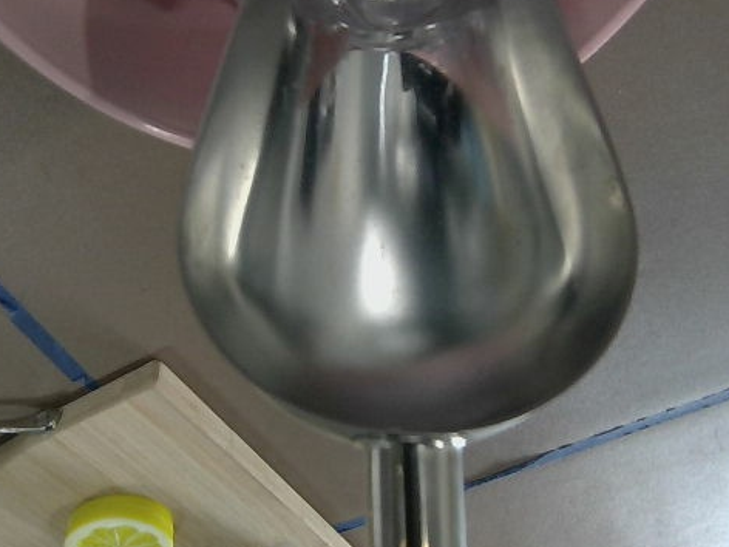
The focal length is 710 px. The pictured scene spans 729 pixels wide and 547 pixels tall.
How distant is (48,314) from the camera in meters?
0.343

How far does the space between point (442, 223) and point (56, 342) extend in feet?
0.941

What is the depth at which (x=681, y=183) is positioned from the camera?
343 millimetres

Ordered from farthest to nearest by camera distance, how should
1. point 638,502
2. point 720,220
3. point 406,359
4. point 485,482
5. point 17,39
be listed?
point 638,502 → point 485,482 → point 720,220 → point 17,39 → point 406,359

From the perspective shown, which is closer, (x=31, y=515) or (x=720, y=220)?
(x=720, y=220)

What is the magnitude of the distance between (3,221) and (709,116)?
316mm

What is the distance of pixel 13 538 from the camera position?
41.5cm

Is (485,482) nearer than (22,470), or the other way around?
(22,470)

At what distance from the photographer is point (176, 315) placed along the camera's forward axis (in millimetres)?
353

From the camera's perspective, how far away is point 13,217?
30.8 centimetres

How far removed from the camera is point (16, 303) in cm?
33.7

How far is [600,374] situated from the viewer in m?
0.419

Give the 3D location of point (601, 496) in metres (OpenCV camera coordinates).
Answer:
(0.163, 0.153, 0.497)

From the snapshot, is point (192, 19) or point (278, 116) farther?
point (192, 19)

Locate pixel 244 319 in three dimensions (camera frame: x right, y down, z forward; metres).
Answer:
(-0.021, 0.008, 0.127)

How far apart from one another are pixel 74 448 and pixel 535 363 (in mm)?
321

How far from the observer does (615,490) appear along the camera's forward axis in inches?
19.42

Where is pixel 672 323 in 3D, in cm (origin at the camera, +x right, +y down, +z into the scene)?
(17.1, 2.8, 40.1)

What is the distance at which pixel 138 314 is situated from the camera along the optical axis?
35.0 cm

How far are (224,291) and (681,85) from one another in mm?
259

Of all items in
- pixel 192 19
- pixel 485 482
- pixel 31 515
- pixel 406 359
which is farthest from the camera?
pixel 485 482

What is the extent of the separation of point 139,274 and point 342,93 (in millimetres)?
229

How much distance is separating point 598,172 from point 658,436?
38.1cm
